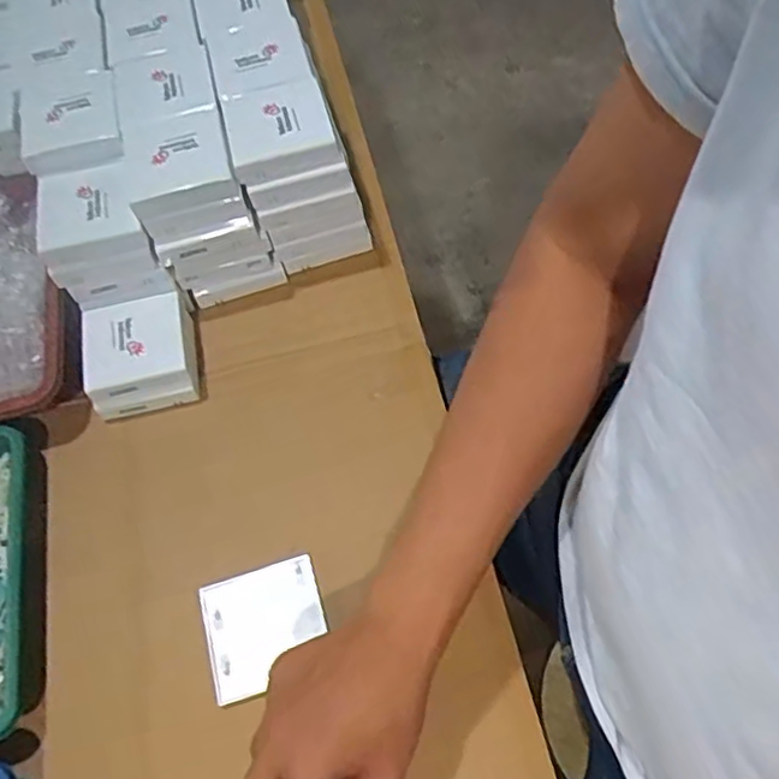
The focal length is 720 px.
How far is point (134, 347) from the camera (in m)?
0.61
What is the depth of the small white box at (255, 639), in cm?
53.1
